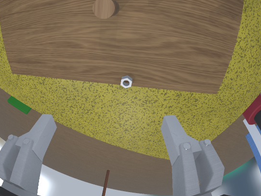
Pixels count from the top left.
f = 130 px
The depth of the cylinder is 5.5 in.
To reach the nut, the hand has to go right.
The sideways correction needed to align the end effector with the cylinder is 0.3 in to the left.
The nut lies ahead of the gripper tips, along the gripper axis, by 5.7 in.
Relative to where the jaws point in the wrist view, the cylinder is 3.3 in up.
